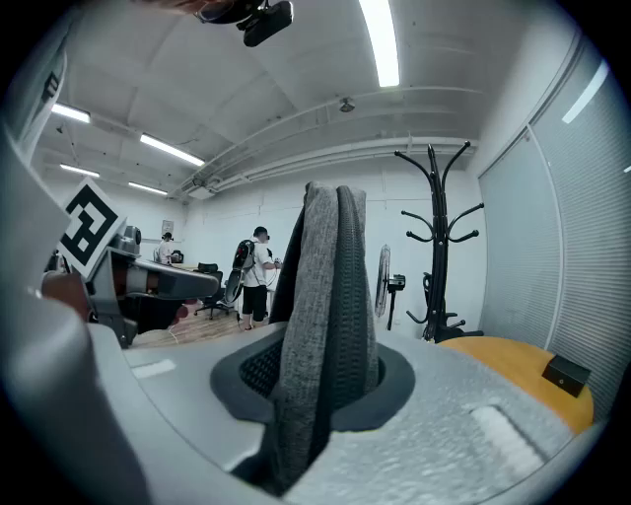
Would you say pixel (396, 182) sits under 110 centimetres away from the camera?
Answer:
No.
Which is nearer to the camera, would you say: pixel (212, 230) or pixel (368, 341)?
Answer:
Pixel (368, 341).
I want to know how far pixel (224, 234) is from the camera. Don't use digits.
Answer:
Three hundred five centimetres.
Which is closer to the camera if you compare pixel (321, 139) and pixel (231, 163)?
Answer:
Pixel (321, 139).
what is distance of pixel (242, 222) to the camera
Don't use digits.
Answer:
Two hundred eighty-eight centimetres.
